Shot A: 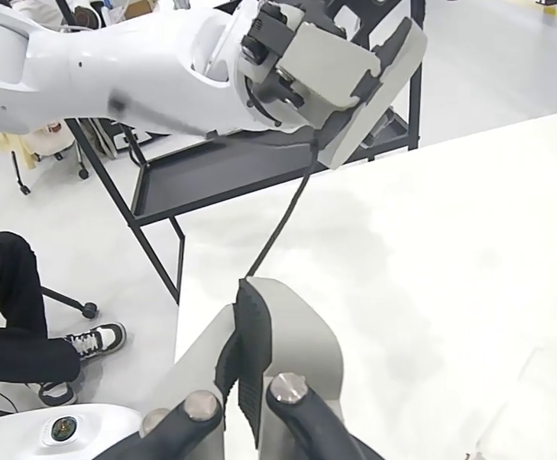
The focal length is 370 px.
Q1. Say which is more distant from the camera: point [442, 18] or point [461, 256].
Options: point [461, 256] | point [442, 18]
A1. point [442, 18]

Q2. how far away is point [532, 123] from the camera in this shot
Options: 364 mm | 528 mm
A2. 528 mm

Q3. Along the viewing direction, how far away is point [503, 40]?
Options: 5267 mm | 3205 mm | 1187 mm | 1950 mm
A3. 1950 mm

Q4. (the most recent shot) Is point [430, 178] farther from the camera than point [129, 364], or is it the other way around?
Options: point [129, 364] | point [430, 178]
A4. point [129, 364]

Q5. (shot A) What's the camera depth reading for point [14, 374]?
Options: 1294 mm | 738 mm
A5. 738 mm

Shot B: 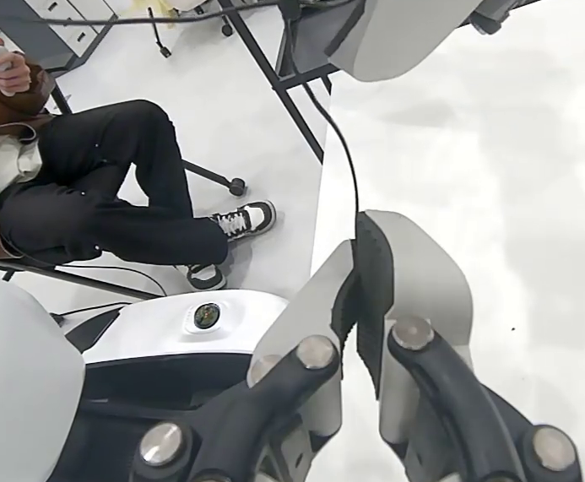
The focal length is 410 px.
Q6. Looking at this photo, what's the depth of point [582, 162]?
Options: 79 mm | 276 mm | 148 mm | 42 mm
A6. 276 mm

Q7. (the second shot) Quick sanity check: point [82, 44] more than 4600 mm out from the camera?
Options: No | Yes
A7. No

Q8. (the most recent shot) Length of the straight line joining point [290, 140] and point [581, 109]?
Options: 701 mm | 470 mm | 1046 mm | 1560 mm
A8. 1046 mm

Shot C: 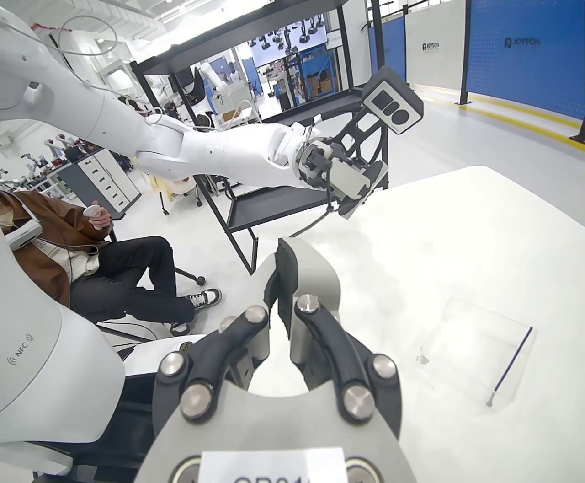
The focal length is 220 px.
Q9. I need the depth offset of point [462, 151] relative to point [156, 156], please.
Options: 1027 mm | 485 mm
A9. 1027 mm

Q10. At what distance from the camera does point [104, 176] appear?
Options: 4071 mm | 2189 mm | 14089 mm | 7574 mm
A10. 2189 mm

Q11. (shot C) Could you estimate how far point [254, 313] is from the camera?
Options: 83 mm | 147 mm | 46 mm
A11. 83 mm

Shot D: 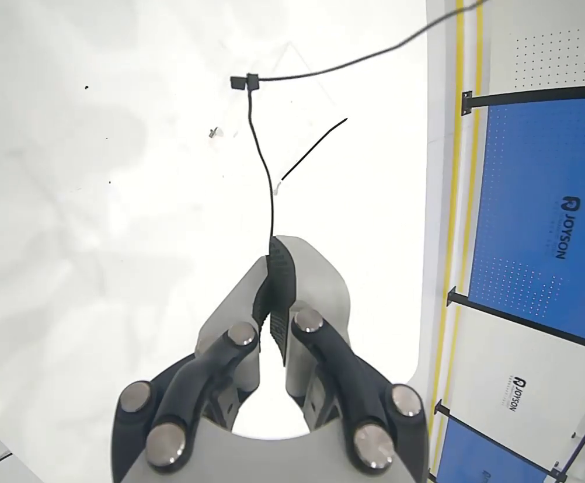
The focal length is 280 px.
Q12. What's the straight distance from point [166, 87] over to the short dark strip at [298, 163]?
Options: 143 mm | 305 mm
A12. 143 mm

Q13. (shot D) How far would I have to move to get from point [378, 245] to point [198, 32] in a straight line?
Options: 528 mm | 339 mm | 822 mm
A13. 339 mm

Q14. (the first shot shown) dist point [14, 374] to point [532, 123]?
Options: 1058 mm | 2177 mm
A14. 1058 mm

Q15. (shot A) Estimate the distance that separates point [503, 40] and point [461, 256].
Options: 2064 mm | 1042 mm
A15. 2064 mm

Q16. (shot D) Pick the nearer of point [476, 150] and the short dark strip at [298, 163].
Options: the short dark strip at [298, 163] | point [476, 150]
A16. the short dark strip at [298, 163]

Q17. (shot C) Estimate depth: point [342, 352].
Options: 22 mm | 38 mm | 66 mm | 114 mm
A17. 66 mm

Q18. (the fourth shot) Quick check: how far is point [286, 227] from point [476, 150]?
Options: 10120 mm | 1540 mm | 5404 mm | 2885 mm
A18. 1540 mm

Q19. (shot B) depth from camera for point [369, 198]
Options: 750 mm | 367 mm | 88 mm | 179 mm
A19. 367 mm

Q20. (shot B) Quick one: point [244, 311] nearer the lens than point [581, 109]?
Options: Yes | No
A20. No

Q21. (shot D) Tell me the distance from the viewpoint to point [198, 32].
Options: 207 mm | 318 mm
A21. 207 mm

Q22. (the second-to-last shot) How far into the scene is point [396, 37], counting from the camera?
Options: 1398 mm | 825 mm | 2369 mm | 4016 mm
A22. 2369 mm

